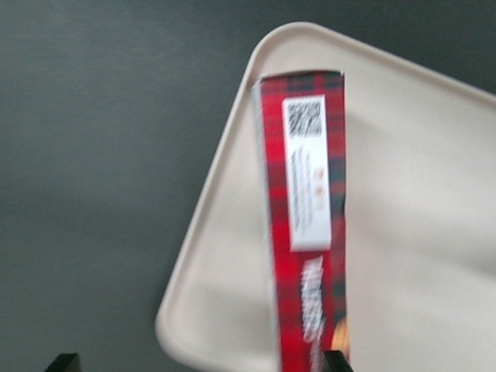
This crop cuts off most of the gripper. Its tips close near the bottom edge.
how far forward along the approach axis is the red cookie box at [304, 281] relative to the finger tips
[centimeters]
Roughly 4.6 cm ahead of the tips.
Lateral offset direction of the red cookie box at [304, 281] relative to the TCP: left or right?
Right, no doubt.
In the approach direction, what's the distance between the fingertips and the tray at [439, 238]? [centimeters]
It's 15.2 cm.
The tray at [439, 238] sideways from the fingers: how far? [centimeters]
Around 17.3 cm to the right.
